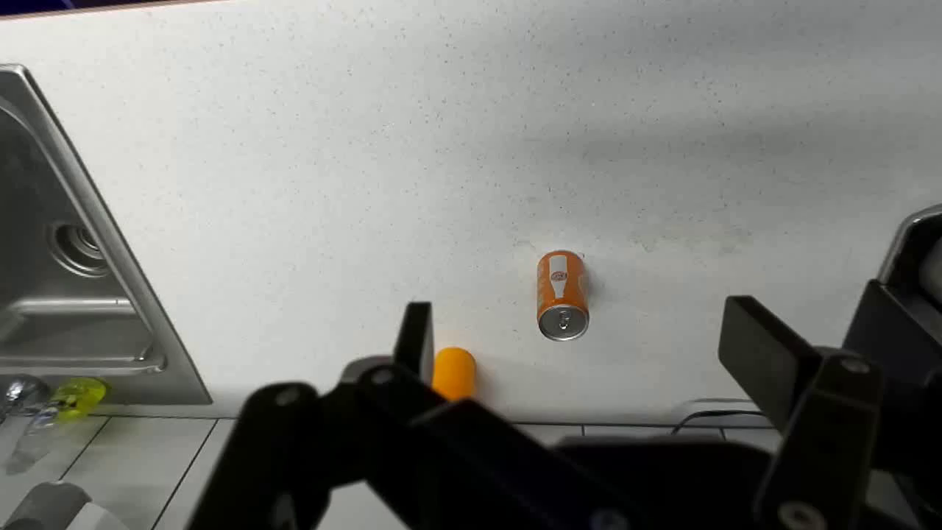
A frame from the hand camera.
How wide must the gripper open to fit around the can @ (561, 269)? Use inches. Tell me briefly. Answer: The real width of the can @ (561, 269) is roughly 2.0 in.
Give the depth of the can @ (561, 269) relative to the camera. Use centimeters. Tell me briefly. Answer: The z-distance from the camera to the can @ (561, 269) is 60.5 cm.
